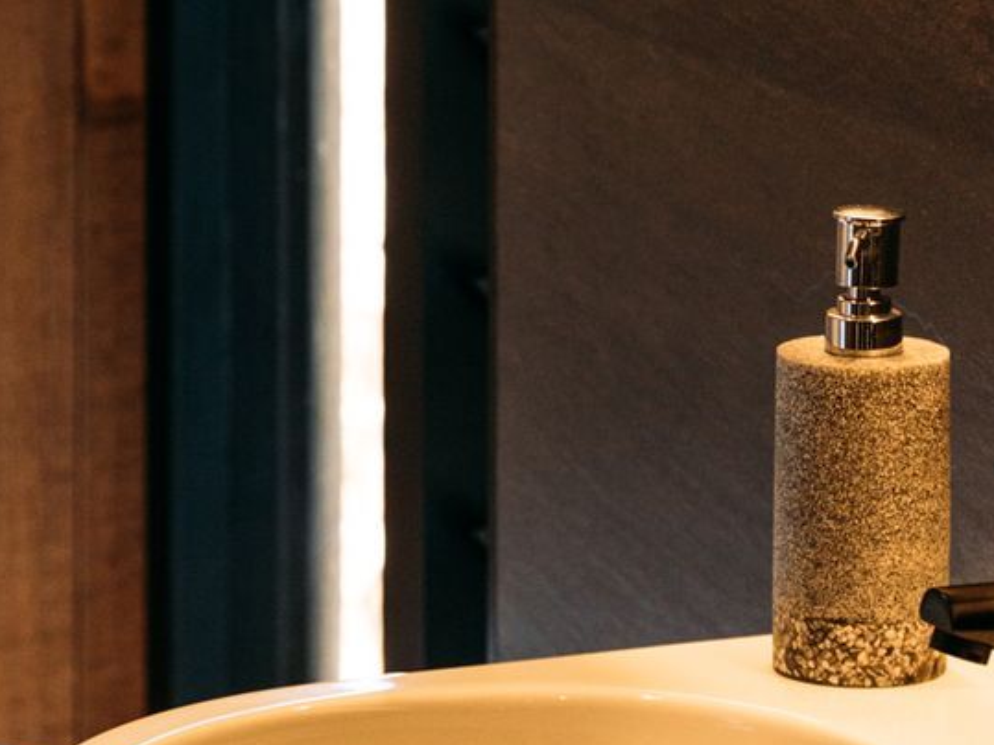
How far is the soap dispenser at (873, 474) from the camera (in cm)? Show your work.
Endpoints: (861, 204), (861, 687)
True span ≈ 18.3 cm
Span in pixels = 687 - 204 = 483 px
Focal length ≈ 8050 px
Depth = focal length * true span / span in pixels = 8050 * 18.3 / 483 = 305.0 cm
